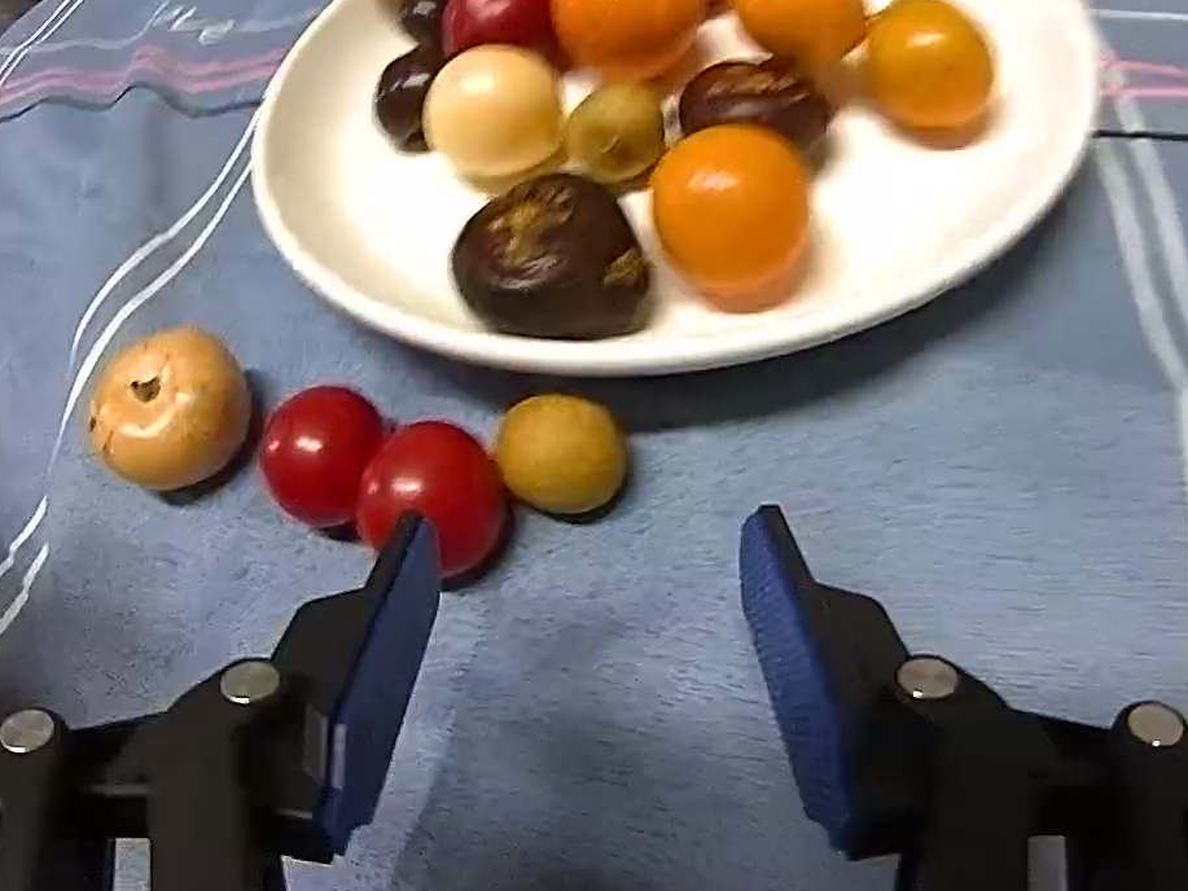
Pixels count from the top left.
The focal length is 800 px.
If this image were mirrored left-to-right, would the small yellow fruit at (560, 453) then be to the right or left of the tan fruit at (170, 411)?
[a] right
[b] left
b
Is pulling the small yellow fruit at (560, 453) to the right in the photo a way to move it away from the tan fruit at (170, 411)?
[a] no
[b] yes
b
